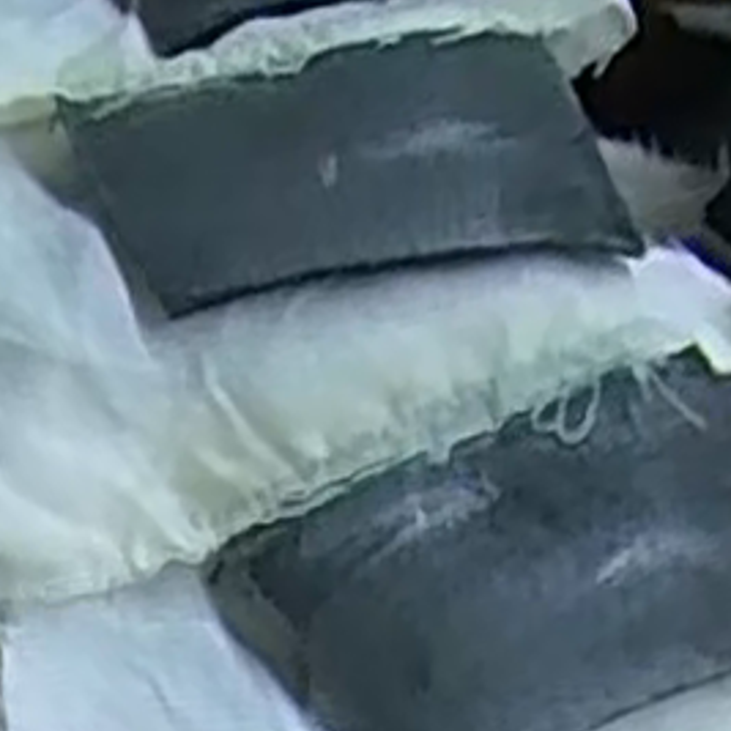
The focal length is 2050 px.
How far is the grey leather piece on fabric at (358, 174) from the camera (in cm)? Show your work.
Opposite edges: (90, 207), (596, 133)
Physical span ≈ 10.6 cm
Span in the image = √((596 − 90)² + (207 − 133)²) = 511 px
Depth = focal length × physical span / span in the image = 2050 × 10.6 / 511 = 42.5 cm
